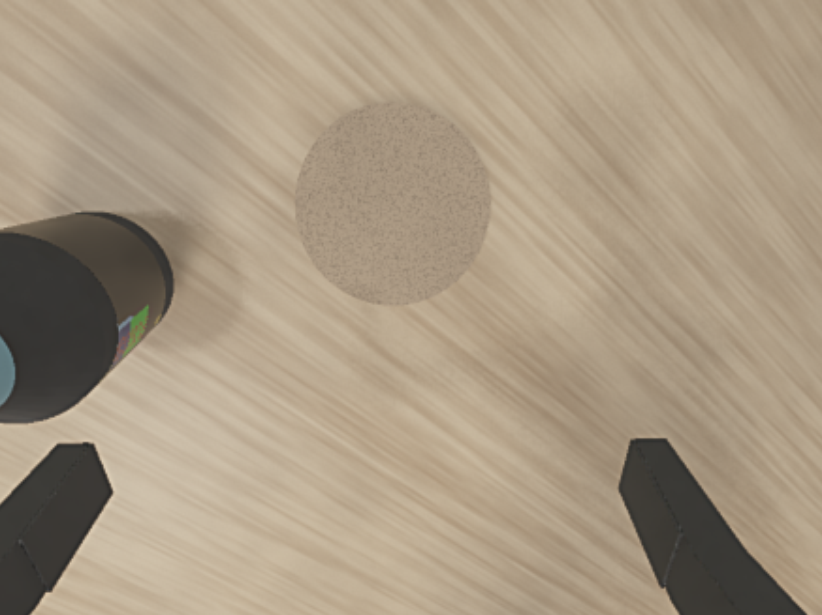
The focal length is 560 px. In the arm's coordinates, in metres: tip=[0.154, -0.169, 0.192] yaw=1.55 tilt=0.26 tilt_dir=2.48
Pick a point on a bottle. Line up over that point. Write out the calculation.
Bottle: at (40, 315)
Spot straight below the gripper: (338, 286)
Gap right in the picture ≈ -0.080 m
Gap up in the picture ≈ 0.015 m (measured parallel to the ground, though from here the point appears below the landing spot)
Picture right, in the arm's axes = (cos(yaw), sin(yaw)) = (cos(1.55), sin(1.55)) = (0.021, 1.000)
Picture up, in the arm's axes = (-sin(yaw), cos(yaw)) = (-1.000, 0.021)
Move = gap right · picture right + gap up · picture up = -0.080 · (0.021, 1.000) + 0.015 · (-1.000, 0.021) = (-0.017, -0.080) m
Goal = tip + move = (0.154, -0.169) + (-0.017, -0.080) = (0.137, -0.249) m
Length of the move = √((-0.017)² + (-0.080)²) = 0.082 m
Lined up already (within 0.02 m)? 0.082 ≥ 0.02, so no
